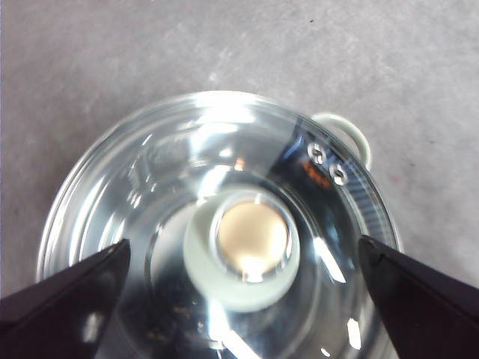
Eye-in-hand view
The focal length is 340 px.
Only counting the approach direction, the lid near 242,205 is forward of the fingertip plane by 6.8 cm.
